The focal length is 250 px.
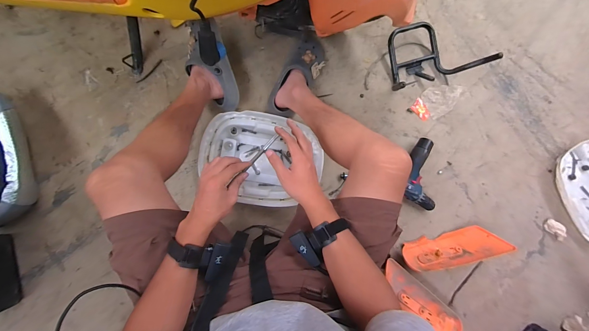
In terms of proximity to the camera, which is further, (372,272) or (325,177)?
(325,177)

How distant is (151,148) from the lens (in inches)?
20.08

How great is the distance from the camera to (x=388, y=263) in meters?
0.76

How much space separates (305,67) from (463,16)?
657 mm

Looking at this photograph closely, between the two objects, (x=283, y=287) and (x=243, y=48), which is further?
(x=243, y=48)

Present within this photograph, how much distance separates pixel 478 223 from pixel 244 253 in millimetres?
807

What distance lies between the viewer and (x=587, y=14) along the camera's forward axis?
3.245 feet

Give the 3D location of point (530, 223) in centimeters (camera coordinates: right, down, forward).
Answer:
(82.7, 20.3, 89.0)

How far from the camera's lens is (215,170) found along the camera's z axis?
0.44m

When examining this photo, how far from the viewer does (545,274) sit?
0.87m

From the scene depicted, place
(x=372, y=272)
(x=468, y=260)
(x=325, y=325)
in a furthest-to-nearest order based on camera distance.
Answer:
(x=468, y=260) > (x=372, y=272) > (x=325, y=325)

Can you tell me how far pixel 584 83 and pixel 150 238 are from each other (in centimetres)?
150.0

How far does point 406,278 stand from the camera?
0.79 metres

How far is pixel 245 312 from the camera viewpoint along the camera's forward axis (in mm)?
385

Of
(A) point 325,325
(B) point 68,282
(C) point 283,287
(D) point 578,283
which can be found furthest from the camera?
(D) point 578,283

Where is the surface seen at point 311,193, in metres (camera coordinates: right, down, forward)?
(0.031, 0.050, 0.463)

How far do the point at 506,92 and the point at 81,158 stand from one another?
4.563 feet

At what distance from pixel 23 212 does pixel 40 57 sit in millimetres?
426

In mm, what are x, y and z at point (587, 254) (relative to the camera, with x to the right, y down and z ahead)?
(1043, 318, 905)

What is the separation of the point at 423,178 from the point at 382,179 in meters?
0.46

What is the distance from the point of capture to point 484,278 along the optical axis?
864 millimetres

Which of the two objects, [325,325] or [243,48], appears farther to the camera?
[243,48]

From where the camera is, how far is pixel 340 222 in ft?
1.47
